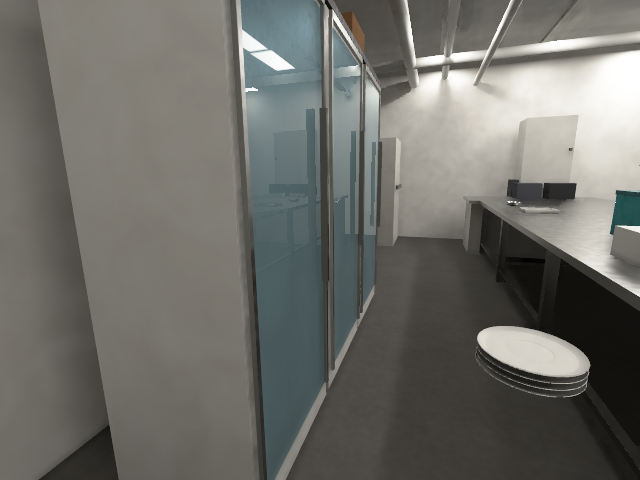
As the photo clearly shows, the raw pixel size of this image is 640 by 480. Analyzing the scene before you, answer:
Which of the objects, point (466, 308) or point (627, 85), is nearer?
point (466, 308)

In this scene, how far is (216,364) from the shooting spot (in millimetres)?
1106

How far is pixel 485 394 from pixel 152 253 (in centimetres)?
203.6

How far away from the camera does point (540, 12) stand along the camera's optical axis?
163.18 inches

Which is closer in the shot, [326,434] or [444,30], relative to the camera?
[326,434]

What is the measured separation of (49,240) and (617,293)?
7.977 ft

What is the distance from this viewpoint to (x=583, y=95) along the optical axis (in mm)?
5469

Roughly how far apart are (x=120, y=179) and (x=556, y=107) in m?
6.950

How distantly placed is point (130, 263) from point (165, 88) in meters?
0.607

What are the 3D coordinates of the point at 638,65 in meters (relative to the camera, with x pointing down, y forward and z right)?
(-2.814, 5.171, 5.136)

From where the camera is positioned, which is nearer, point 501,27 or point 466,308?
point 466,308

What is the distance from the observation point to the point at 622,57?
521.5cm

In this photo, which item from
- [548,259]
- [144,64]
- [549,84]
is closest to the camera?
[144,64]

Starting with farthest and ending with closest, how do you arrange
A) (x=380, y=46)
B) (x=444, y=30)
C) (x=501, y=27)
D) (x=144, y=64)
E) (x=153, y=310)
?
1. (x=380, y=46)
2. (x=444, y=30)
3. (x=501, y=27)
4. (x=153, y=310)
5. (x=144, y=64)

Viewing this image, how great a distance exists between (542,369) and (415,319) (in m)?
2.266

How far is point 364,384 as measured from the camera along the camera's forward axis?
208.9cm

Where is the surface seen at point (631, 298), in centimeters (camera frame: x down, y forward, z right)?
(21.9, 119.8, 116.4)

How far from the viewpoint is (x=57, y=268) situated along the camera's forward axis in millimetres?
1487

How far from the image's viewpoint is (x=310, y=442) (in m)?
1.644

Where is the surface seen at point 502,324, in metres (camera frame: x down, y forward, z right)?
(0.759, 2.881, 1.640)

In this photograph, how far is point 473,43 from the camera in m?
5.119

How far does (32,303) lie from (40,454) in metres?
0.703

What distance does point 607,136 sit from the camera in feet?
17.956
